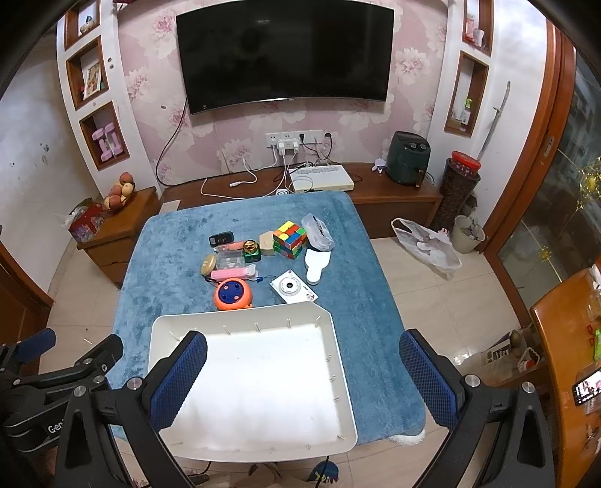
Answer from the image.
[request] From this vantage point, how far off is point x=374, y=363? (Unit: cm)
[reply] 38.1 cm
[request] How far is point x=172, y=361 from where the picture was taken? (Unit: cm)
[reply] 8.2 cm
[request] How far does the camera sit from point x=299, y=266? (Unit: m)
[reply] 0.514 m
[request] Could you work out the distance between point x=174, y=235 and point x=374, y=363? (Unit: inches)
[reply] 23.3 in
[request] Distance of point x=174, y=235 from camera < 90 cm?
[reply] Yes
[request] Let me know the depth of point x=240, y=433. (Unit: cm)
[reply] 30.4 cm
